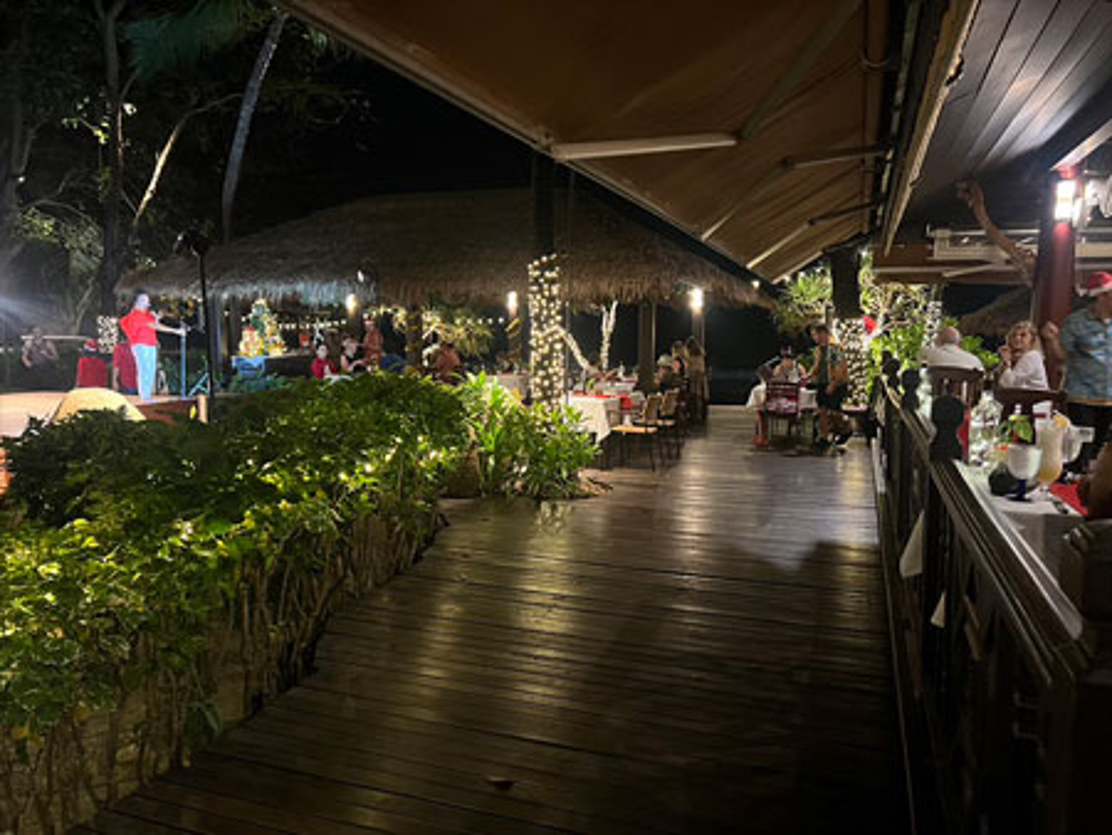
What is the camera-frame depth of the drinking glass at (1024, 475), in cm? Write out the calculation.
Opposite edges: (1025, 443), (1021, 500)
Physical span parallel to the image plane ≈ 16.5 cm
Span in the image = √((1025 − 1021)² + (500 − 443)²) = 57 px
Focal length ≈ 830 px
Depth = focal length × physical span ÷ span in the image = 830 × 16.5 ÷ 57 = 240.3 cm
